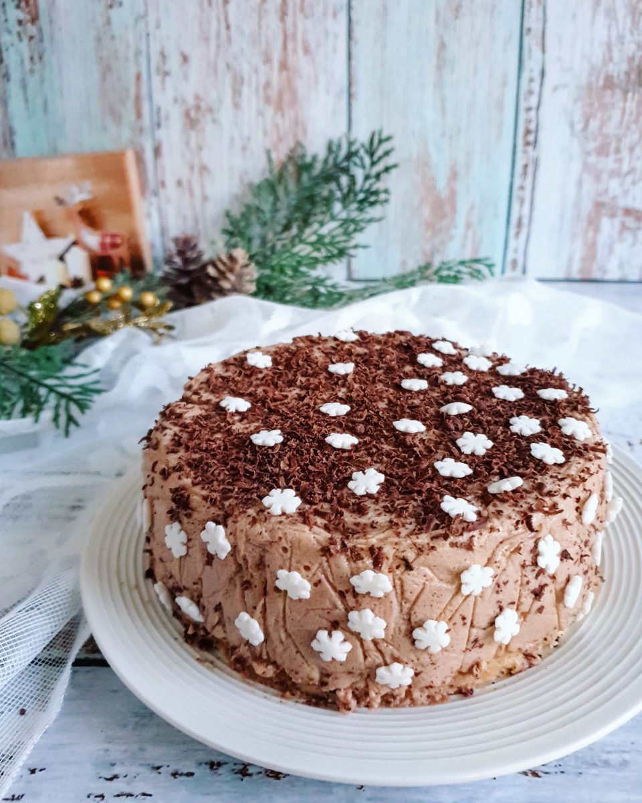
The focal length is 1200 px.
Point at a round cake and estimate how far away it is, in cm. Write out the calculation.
Pixel: (377, 514)
Endpoints: (146, 514), (614, 514)
Size in the image = 614 - 146 = 468 px
Actual size ~ 20.0 cm
Distance from the camera = focal length * actual size / size in the image = 1200 * 20.0 / 468 = 51.3 cm
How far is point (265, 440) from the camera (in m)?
0.55
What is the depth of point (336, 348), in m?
0.65
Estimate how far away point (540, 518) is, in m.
0.50
